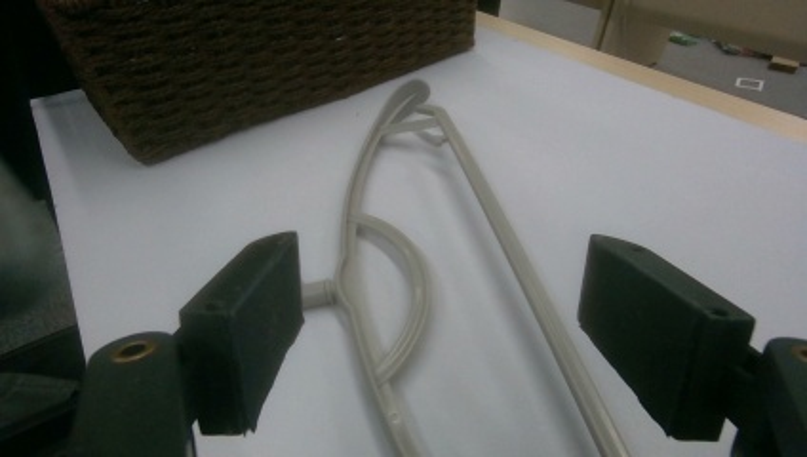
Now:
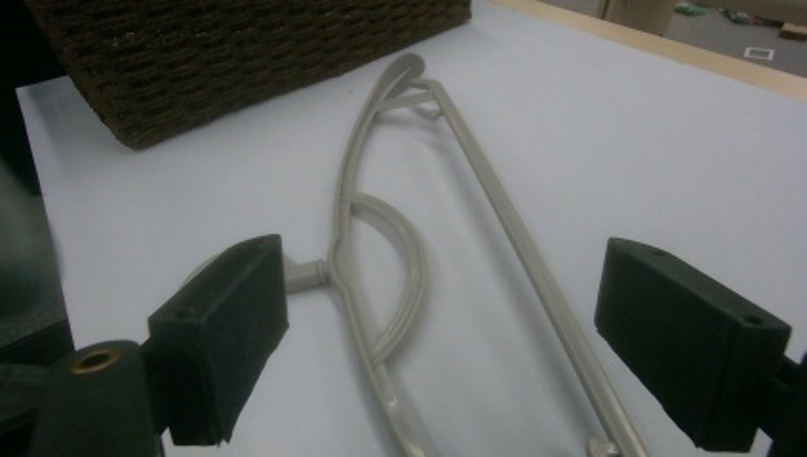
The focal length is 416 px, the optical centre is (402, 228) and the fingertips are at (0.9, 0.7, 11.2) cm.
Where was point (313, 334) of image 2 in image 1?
[320, 353]
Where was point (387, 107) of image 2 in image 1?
[393, 131]
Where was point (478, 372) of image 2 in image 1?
[479, 393]
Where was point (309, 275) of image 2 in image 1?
[316, 294]
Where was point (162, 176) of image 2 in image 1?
[173, 191]
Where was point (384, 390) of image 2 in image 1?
[388, 408]
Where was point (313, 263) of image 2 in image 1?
[320, 282]
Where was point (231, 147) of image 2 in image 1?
[240, 165]
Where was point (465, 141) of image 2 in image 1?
[468, 167]
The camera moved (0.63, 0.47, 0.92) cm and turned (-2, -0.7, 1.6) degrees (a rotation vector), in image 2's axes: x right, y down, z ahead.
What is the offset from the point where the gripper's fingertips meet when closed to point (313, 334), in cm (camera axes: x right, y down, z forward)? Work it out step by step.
Match in image 1: (320, 353)
Lens distortion: small
Corrected for the turn = (320, 353) rotated by (2, 0.7, -1.6) degrees = (329, 339)
Disparity in x = 329 − 313 = 16 px
Pixels from centre = 329 − 402 = -73 px
Depth = (focal length × move right − pixels from centre × move ahead) / disparity = (416 × 0.63 − (-73) × 0.92) / 16 = (262.08 − (-67.16)) / 16 = 329.24 / 16 = 20.6 cm
Right of the camera = (x − centre x) × depth / focal length = (313 − 402) × 20.6 / 416 = -4.4 cm
Down from the camera = (y − centre y) × depth / focal length = (334 − 228) × 20.6 / 416 = 5.2 cm
From the fingertips = (right, down, depth) − fingertips = (-4.4, 5.2, 20.6) − (0.9, 0.7, 11.2) = (-5.3, 4.5, 9.4) cm
Between the fingers? no
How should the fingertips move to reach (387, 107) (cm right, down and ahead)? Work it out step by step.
Match in image 1: (393, 131)
Lens distortion: small
Corrected for the turn = (393, 131) rotated by (2, 0.7, -1.6) degrees = (395, 116)
Disparity in y = 116 − 107 = 9 px, too small to triangulate
Depth ≈ 33.1 cm
Right of the camera = (x − centre x) × depth / focal length = (387 − 402) × 33.1 / 416 = -1.2 cm
Down from the camera = (y − centre y) × depth / focal length = (107 − 228) × 33.1 / 416 = -9.6 cm
From the fingertips = (right, down, depth) − fingertips = (-1.2, -9.6, 33.1) − (0.9, 0.7, 11.2) = (-2.1, -10.3, 21.9) cm
Between the fingers? no
